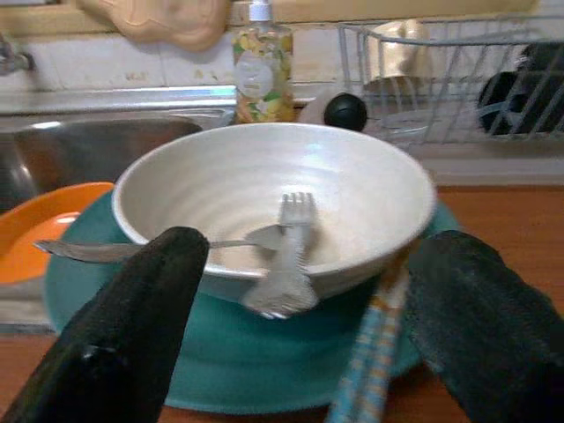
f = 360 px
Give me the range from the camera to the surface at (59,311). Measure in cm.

16.7

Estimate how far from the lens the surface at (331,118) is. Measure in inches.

14.6

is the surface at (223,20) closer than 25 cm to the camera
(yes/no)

no

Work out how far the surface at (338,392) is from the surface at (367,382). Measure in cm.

1.1

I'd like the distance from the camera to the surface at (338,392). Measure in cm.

12.1

